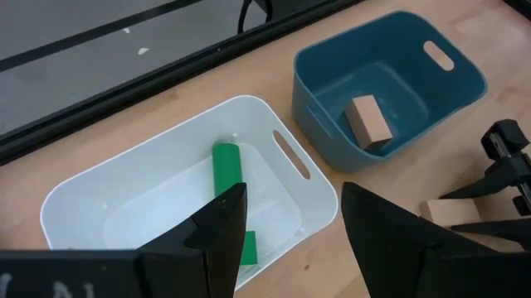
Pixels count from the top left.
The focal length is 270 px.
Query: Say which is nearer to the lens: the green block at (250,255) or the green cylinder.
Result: The closer one is the green block.
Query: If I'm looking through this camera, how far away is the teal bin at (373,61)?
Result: It's about 39.0 cm away.
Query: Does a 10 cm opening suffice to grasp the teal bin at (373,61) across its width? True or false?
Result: false
